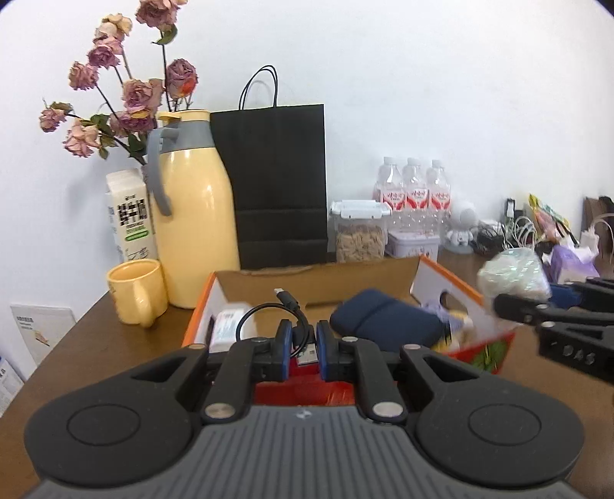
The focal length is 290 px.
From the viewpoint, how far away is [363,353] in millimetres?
92

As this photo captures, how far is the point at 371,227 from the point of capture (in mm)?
549

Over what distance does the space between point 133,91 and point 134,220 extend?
0.240 meters

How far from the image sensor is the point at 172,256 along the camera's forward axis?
16.30 inches

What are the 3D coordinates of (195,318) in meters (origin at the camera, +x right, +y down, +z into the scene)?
(-0.115, 0.065, 0.281)

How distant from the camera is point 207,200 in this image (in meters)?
0.407

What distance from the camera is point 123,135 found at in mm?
469

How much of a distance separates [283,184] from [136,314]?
351 mm

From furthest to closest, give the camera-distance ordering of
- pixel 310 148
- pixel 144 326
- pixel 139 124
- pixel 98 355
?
pixel 310 148, pixel 139 124, pixel 144 326, pixel 98 355

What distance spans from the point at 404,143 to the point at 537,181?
1.675 feet

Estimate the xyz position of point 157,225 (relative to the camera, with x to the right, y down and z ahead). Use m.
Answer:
(-0.231, -0.048, 0.405)

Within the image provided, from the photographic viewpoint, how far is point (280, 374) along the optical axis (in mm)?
95

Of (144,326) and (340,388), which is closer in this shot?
(340,388)

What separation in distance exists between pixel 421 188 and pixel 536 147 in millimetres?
494

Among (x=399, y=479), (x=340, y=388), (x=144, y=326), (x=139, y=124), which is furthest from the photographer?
(x=139, y=124)

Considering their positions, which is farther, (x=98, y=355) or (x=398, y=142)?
(x=398, y=142)

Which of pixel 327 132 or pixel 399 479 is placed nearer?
pixel 399 479

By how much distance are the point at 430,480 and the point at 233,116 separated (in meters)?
0.578

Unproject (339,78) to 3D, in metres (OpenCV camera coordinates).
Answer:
(0.079, -0.411, 0.567)

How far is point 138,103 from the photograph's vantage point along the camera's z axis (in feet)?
1.211

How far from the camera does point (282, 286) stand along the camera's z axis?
0.422m

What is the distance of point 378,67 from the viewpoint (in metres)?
0.560

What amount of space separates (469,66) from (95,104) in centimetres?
101.0
